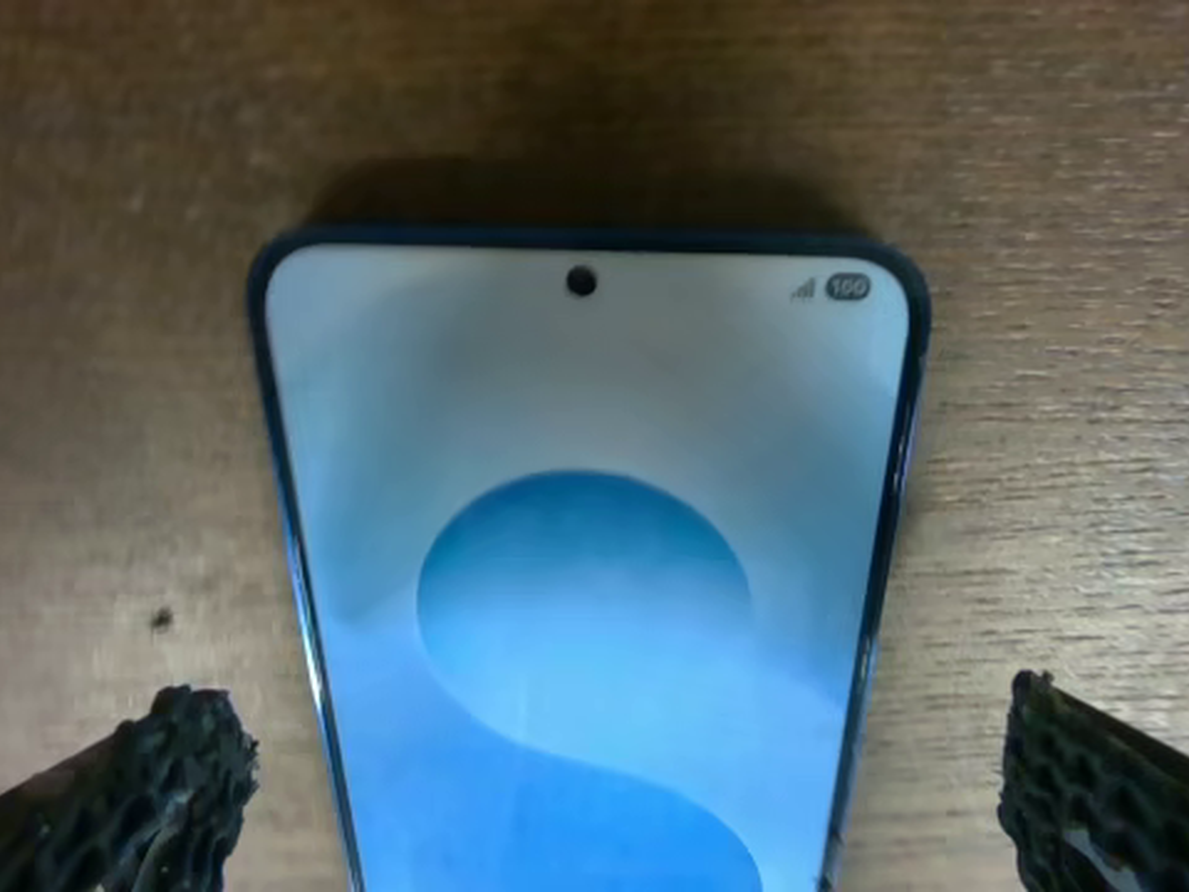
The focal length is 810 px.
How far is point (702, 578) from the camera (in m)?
0.100
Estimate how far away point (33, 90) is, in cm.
9.0
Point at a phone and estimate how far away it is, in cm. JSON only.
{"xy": [593, 417], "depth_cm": 9.2}
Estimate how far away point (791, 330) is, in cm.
8.7
